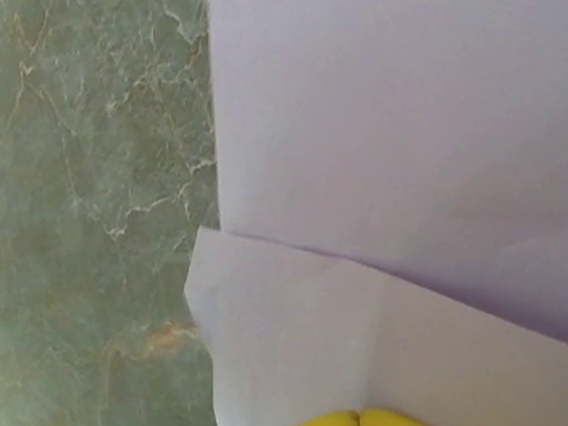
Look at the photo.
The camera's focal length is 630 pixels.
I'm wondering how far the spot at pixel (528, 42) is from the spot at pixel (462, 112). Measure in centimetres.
1.2 cm
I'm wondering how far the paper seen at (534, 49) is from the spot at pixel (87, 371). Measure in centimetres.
16.6 cm
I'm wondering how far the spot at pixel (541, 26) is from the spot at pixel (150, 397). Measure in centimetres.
13.0 cm
